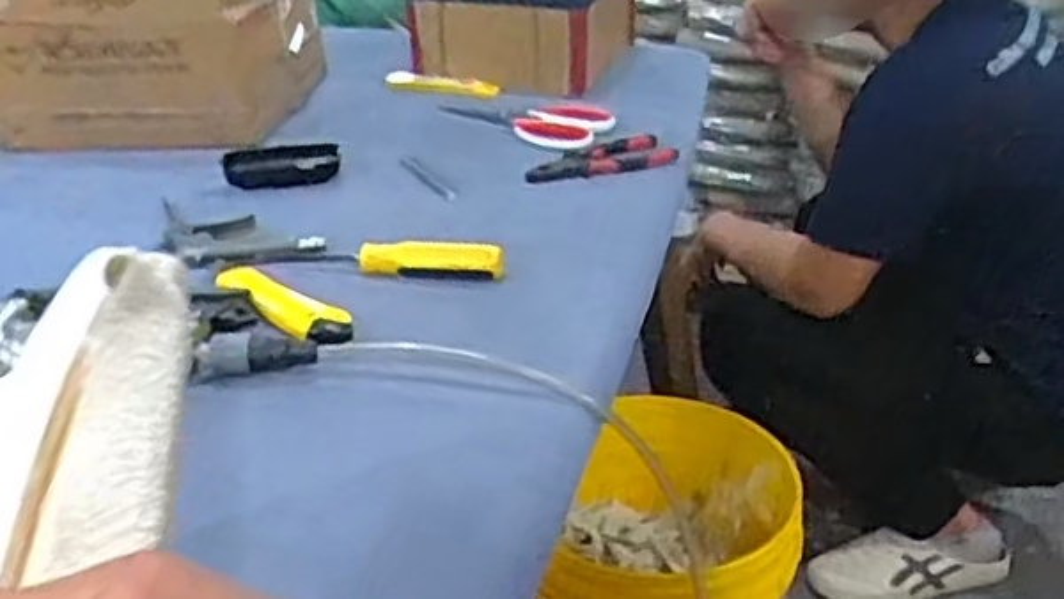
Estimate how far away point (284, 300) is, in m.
0.826
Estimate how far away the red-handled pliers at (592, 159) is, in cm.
107.1
